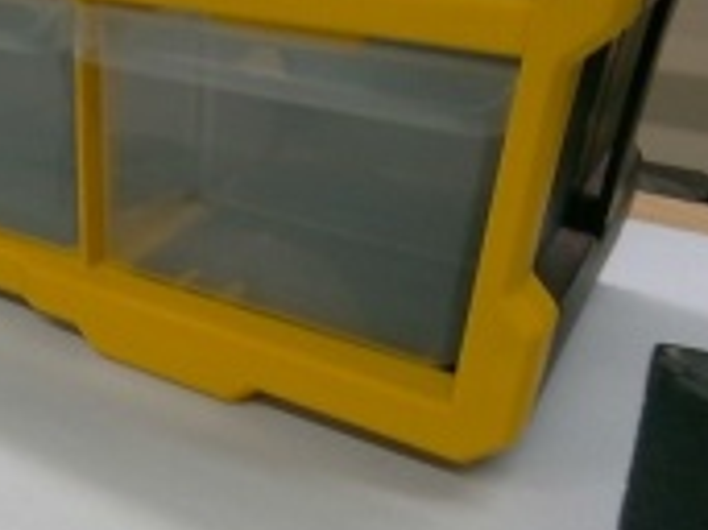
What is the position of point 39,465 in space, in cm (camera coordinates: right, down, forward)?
(-8.1, 5.2, 22.0)

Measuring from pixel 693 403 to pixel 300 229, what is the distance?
0.159 metres

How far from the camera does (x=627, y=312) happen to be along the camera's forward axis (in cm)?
33.7

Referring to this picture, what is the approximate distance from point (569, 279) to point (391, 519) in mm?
82

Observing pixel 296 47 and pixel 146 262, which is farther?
pixel 146 262

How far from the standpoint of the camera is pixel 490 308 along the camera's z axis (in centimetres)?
22.0

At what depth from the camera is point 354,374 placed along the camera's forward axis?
0.774ft

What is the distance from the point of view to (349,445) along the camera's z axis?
0.809 feet

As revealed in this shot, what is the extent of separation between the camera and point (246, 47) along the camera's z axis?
0.218 metres

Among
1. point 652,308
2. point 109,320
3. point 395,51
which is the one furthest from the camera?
point 652,308

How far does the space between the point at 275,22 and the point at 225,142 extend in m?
0.038

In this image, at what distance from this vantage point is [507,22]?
195 mm

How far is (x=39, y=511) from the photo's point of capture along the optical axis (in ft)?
0.675

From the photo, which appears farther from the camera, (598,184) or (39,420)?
(598,184)

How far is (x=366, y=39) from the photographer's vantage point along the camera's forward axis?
211 millimetres

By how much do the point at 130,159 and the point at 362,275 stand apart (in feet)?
0.246

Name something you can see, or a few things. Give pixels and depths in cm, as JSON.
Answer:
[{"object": "cabinet", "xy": [142, 97], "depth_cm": 24.5}]

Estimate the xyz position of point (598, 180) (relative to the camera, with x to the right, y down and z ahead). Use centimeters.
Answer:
(6.9, -2.4, 28.9)
